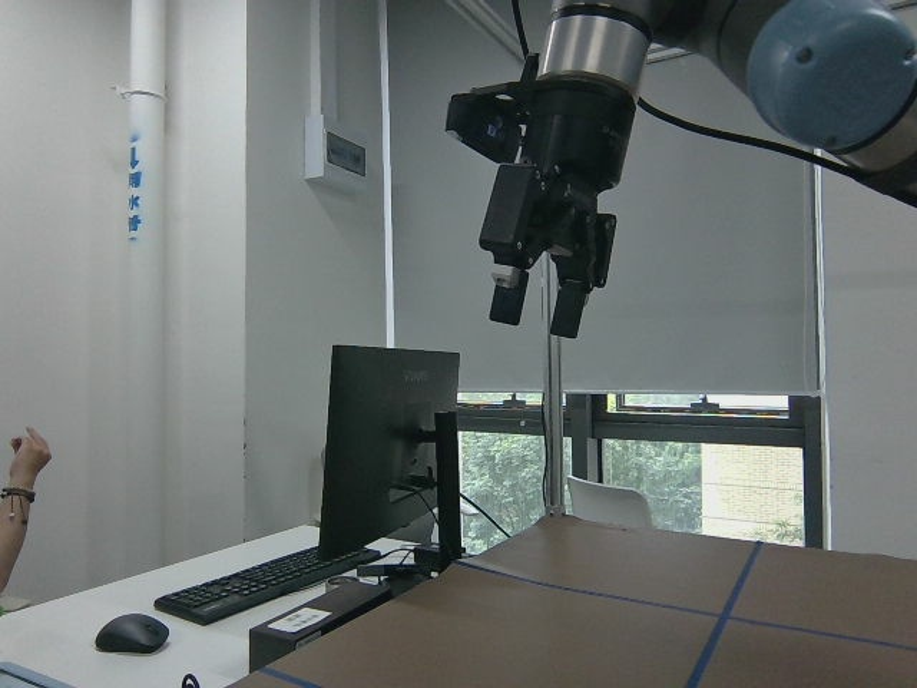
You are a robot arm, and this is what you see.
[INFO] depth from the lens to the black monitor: 44.9 inches
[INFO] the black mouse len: 3.9 inches
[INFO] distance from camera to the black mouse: 38.6 inches
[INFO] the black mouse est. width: 2.3 inches
